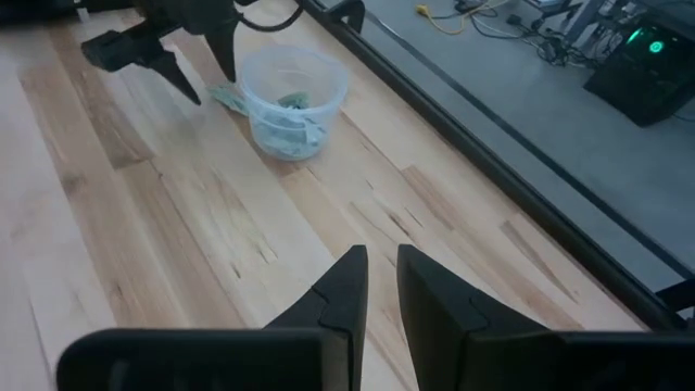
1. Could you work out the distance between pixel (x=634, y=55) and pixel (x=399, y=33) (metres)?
1.46
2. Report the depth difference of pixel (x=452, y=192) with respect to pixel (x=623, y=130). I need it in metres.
-1.77
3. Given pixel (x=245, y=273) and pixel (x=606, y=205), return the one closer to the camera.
pixel (x=245, y=273)
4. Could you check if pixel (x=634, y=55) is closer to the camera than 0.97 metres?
no
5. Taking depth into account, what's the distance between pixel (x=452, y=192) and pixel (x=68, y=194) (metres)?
0.39
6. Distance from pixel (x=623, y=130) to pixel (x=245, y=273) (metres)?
2.65
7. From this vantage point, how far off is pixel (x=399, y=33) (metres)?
2.41
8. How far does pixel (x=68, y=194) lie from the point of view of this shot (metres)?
0.32
